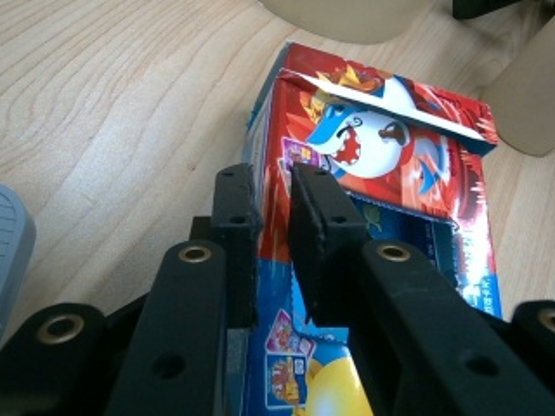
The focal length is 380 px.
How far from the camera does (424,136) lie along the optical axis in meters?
0.149

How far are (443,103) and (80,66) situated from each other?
5.90 inches

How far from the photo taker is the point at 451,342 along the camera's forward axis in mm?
55

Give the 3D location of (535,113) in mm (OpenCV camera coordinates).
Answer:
(135, -50, 210)

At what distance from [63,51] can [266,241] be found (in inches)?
5.13

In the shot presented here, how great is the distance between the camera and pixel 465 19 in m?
0.281

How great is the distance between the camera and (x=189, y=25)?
0.187 meters

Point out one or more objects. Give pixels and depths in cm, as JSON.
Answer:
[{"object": "snack carton", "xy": [387, 174], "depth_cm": 13.3}]

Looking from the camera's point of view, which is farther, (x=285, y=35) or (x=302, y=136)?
(x=285, y=35)

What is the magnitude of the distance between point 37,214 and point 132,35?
3.84 inches

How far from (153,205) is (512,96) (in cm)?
20.1

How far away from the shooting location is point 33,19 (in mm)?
156

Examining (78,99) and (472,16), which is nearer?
(78,99)

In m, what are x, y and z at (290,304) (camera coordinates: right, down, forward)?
(0.003, 0.024, 0.094)

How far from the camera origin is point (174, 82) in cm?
16.7

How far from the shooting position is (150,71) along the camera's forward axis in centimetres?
16.5

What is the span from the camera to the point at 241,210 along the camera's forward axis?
0.280 ft

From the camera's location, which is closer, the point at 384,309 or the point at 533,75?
the point at 384,309
